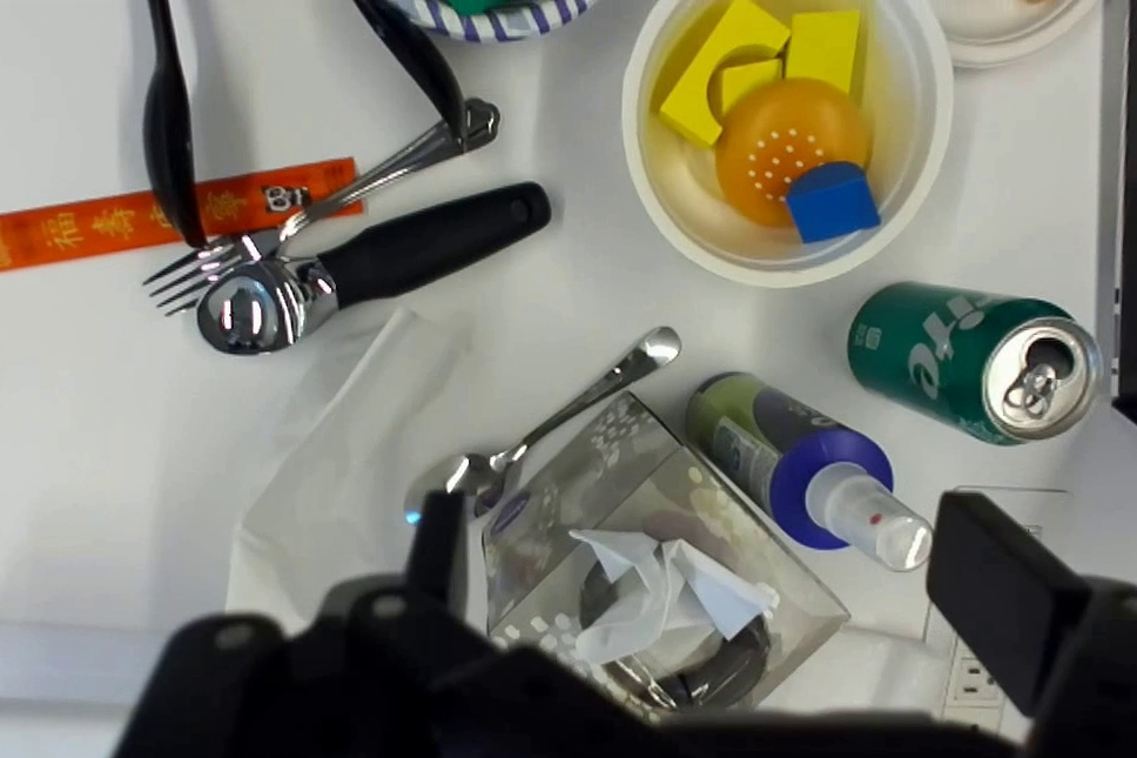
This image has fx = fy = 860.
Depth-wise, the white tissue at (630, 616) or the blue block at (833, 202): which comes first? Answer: The white tissue
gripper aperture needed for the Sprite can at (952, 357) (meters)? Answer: Approximately 0.063 meters
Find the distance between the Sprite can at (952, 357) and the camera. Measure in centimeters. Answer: Approximately 37.8 centimeters
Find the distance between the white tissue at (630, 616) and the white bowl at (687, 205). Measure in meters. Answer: Approximately 0.218 meters
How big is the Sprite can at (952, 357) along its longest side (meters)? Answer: Approximately 0.120 meters
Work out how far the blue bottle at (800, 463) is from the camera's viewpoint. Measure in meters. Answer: Approximately 0.350 meters
